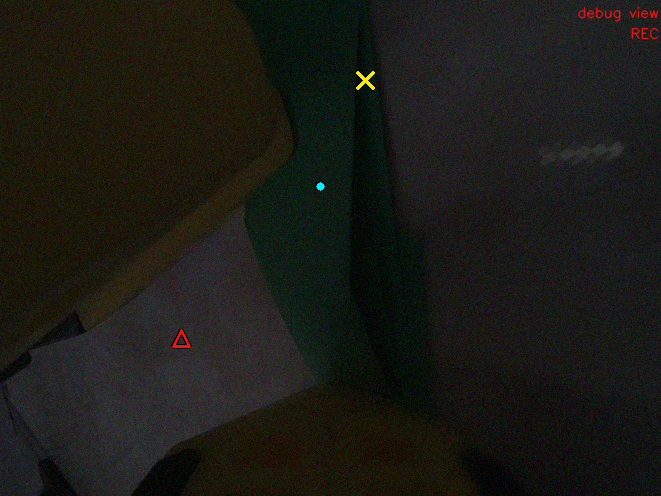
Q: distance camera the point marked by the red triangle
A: 14.2 centimetres, roughly.
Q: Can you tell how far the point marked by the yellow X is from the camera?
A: Close to 6.8 centimetres.
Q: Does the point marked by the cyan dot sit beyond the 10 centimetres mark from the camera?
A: No
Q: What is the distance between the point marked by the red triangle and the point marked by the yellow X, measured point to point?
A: Somewhere around 11.1 centimetres.
